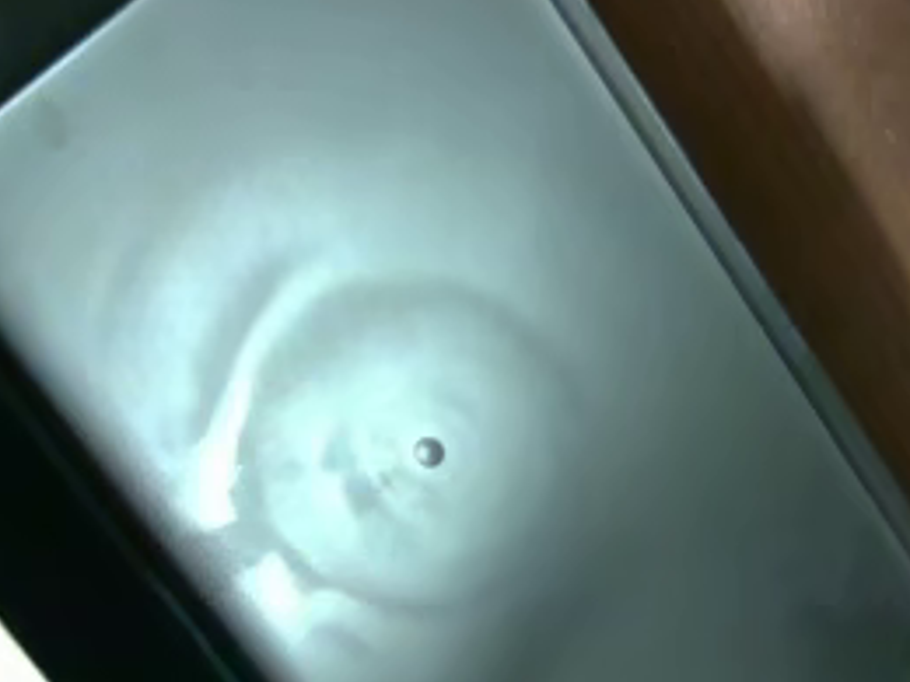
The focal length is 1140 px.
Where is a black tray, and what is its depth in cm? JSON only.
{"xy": [502, 624], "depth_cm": 28.4}
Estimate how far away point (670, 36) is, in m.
0.24
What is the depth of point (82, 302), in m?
0.28
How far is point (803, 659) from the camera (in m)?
0.28
